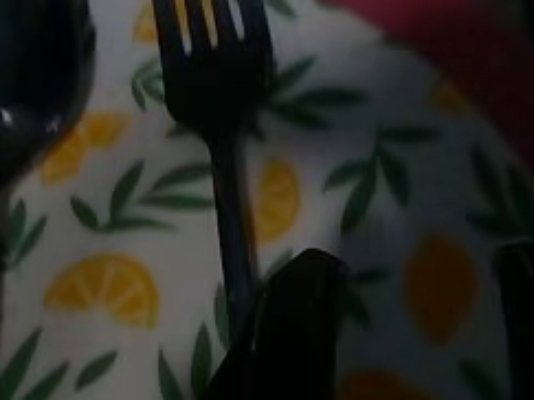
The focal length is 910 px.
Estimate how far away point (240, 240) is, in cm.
17.2
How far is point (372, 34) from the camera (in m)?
0.19
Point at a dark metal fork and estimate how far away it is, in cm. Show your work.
Position in the image: (220, 69)
Endpoints: (168, 107), (263, 94)
Size in the image = √((263 − 168)² + (107 − 94)²) = 96 px
True size ≈ 2.0 cm
Depth = focal length × true size / size in the image = 910 × 2.0 / 96 = 19.0 cm
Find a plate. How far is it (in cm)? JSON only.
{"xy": [420, 143], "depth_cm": 17.7}
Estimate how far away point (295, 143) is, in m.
0.18
